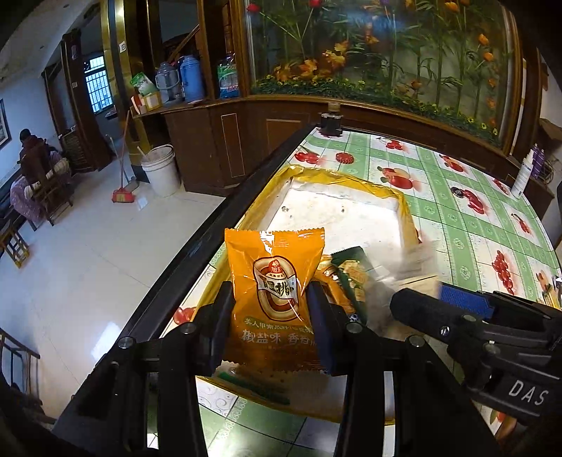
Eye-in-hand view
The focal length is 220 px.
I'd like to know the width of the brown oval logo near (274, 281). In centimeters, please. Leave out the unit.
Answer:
2.3
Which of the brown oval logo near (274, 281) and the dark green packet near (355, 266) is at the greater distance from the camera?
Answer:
dark green packet
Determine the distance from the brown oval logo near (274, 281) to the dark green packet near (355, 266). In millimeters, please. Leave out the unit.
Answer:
112
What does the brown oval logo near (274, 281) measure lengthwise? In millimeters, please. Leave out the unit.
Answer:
36
